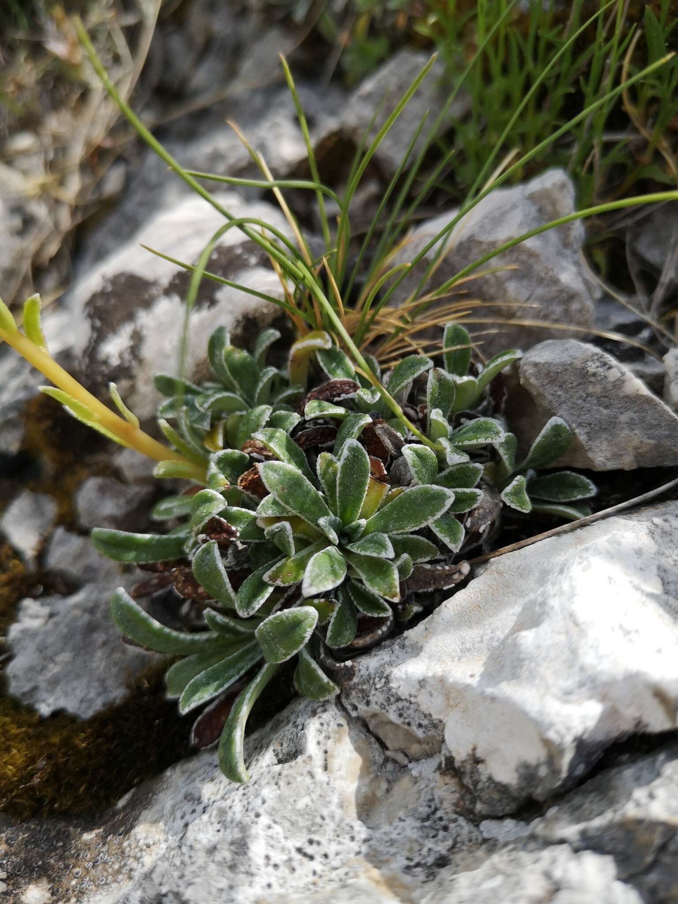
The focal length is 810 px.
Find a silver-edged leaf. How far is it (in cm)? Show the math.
Pixel: (158, 631)
Edge pixels: (110, 610), (227, 649)
Span in pixels = √((227 − 110)² + (649 − 610)²) = 123 px
Real span ≈ 2.5 cm
Distance = focal length × real span ÷ span in pixels = 810 × 2.5 ÷ 123 = 16.5 cm
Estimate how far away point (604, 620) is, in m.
0.13
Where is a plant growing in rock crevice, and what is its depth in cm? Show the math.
Pixel: (327, 520)
Edge pixels: (146, 646), (515, 357)
Span in pixels = √((515 − 146)² + (646 − 357)²) = 469 px
Real span ≈ 9.3 cm
Distance = focal length × real span ÷ span in pixels = 810 × 9.3 ÷ 469 = 16.1 cm
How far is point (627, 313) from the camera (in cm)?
19.5
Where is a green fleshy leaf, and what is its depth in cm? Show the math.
Pixel: (238, 727)
Edge pixels: (226, 777), (267, 663)
Span in pixels = √((267 − 226)² + (777 − 663)²) = 121 px
Real span ≈ 2.2 cm
Distance = focal length × real span ÷ span in pixels = 810 × 2.2 ÷ 121 = 14.7 cm
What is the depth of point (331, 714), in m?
0.15
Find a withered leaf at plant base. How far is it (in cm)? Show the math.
Pixel: (331, 391)
Edge pixels: (299, 405), (358, 383)
Span in pixels = √((358 − 299)² + (405 − 383)²) = 63 px
Real span ≈ 1.3 cm
Distance = focal length × real span ÷ span in pixels = 810 × 1.3 ÷ 63 = 16.7 cm
